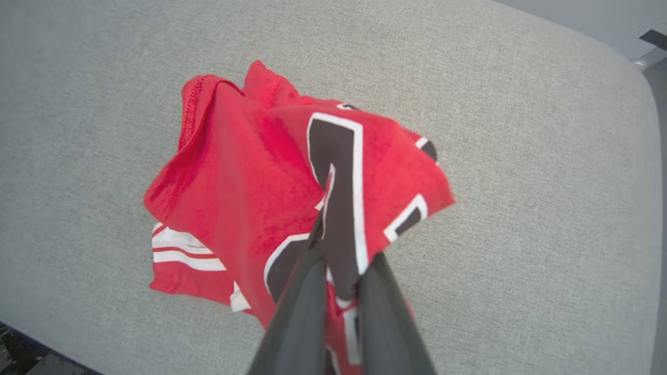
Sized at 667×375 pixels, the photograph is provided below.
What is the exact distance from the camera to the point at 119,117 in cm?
23.3

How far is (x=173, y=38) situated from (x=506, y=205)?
14.02 inches

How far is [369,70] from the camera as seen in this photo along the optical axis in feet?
0.823

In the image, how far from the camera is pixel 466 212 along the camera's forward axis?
0.224 m

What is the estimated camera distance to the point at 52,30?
0.253 meters

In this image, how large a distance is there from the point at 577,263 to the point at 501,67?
7.93 inches

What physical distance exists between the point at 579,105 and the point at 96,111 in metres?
0.483

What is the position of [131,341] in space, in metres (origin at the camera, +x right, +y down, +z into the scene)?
(-0.171, 0.133, 0.211)

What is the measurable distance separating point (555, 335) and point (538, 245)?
0.077 m

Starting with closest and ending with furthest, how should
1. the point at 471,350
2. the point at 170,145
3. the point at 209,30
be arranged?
the point at 471,350 < the point at 170,145 < the point at 209,30

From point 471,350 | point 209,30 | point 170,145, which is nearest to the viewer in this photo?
point 471,350

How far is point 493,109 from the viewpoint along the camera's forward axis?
0.248 m

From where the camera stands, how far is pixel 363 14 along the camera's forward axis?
27.2 cm

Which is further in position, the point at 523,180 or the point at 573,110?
the point at 573,110

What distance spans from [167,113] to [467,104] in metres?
0.283

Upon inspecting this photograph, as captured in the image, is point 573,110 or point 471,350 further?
point 573,110

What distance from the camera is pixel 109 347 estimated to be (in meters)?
0.213

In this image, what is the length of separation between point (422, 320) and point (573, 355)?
138 millimetres

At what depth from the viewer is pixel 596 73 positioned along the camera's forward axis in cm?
27.5

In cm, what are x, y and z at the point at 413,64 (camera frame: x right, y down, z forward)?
(8.2, -12.2, 25.5)

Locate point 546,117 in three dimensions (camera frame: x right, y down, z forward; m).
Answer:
(0.216, -0.068, 0.250)

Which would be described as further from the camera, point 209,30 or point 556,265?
point 209,30

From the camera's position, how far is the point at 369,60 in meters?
0.254
